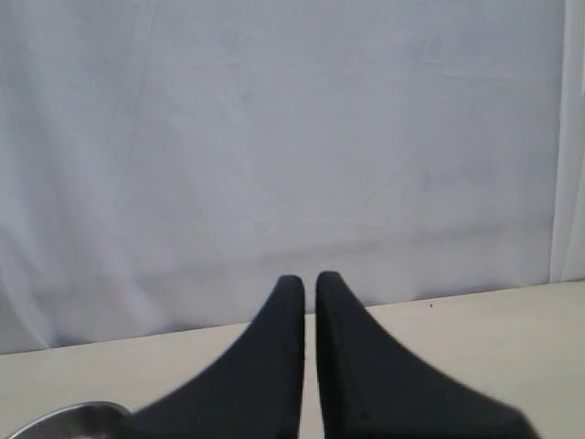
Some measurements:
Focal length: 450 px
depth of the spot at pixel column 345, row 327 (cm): 8.6
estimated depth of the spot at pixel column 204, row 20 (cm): 65.6
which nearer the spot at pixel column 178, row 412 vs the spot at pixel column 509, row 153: spot at pixel column 178, row 412
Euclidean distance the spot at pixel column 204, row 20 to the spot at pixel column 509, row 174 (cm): 51.2
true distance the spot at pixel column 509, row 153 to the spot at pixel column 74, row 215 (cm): 69.9
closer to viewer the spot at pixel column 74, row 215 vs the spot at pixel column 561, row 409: spot at pixel column 561, row 409
